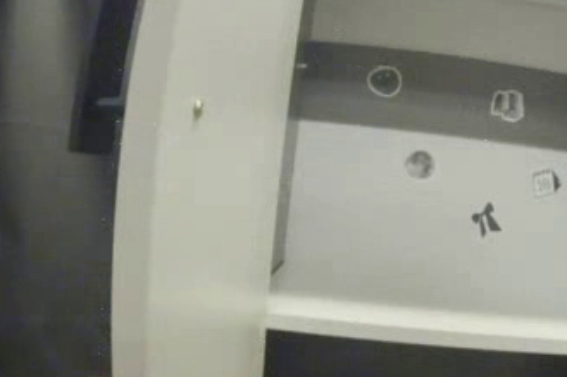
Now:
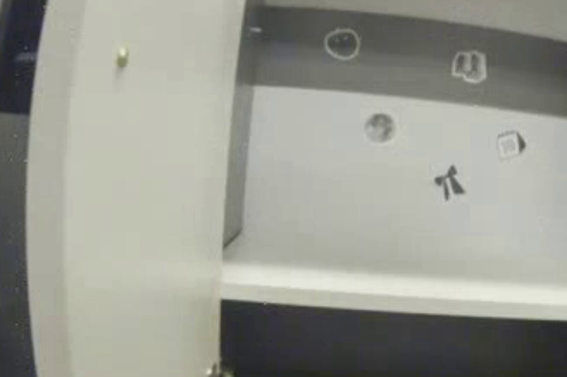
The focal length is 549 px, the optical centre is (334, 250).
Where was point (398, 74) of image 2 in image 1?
[438, 112]
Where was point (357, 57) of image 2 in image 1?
[399, 95]
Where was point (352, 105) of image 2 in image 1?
[394, 142]
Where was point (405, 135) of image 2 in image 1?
[444, 172]
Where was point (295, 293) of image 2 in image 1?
[335, 324]
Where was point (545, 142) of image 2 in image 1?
out of view
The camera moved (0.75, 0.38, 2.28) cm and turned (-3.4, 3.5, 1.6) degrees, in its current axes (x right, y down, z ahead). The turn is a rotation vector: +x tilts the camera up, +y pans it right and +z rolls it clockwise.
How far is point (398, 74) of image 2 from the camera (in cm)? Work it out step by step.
In image 1: (438, 112)
Lens distortion: too large to triangulate
Depth ≈ 65.1 cm
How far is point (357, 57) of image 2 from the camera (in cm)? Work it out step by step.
In image 1: (399, 95)
Lens distortion: too large to triangulate
Depth ≈ 64.4 cm
